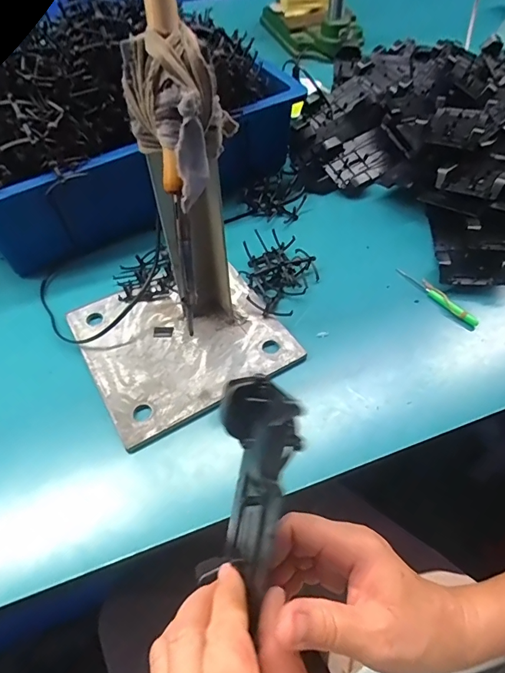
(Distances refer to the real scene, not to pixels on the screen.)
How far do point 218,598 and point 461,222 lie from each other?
480 millimetres

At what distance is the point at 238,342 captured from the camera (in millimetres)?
445

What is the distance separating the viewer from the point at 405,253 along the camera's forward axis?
1.736ft

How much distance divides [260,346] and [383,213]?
0.910ft

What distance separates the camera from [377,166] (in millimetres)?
622

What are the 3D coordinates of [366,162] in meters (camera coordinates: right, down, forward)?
(0.167, -0.251, 0.625)

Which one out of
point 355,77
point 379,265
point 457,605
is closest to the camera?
point 457,605

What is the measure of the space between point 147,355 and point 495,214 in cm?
41.2

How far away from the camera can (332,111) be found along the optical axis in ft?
2.156

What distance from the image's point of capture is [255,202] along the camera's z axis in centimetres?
58.8

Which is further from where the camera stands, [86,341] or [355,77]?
[355,77]

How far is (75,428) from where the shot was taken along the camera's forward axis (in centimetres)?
44.0

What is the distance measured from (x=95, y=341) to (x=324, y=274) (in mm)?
270

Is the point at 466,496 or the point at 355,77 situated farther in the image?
the point at 466,496

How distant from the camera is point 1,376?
0.443 meters

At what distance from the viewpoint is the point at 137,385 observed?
0.416 meters

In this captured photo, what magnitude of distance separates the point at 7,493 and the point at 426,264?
0.512m

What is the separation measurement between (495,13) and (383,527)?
109.7 centimetres

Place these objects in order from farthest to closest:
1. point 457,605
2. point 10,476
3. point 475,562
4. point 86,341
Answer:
1. point 475,562
2. point 86,341
3. point 10,476
4. point 457,605

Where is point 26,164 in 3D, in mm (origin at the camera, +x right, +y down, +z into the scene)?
(-240, -182, 468)

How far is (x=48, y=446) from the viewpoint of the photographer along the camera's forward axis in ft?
1.400

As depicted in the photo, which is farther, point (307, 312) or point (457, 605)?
point (307, 312)

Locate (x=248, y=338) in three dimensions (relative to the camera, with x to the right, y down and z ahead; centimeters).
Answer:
(-0.3, 0.3, 44.9)
